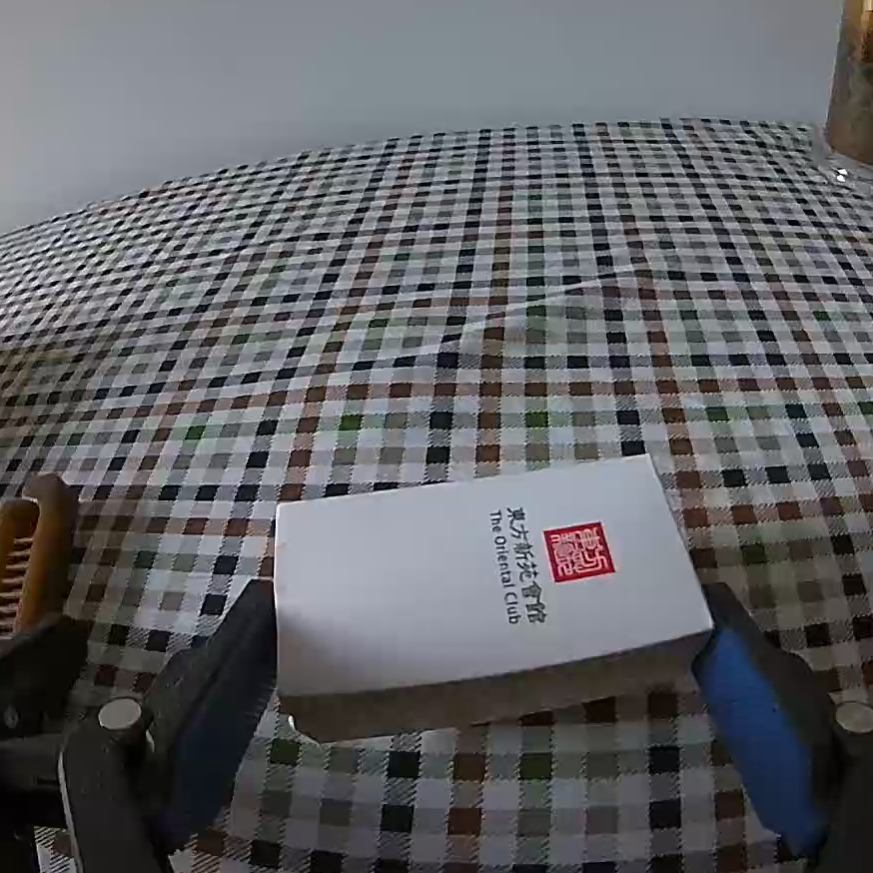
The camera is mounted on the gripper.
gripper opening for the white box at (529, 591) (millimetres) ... 44
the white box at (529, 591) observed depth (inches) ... 3.9
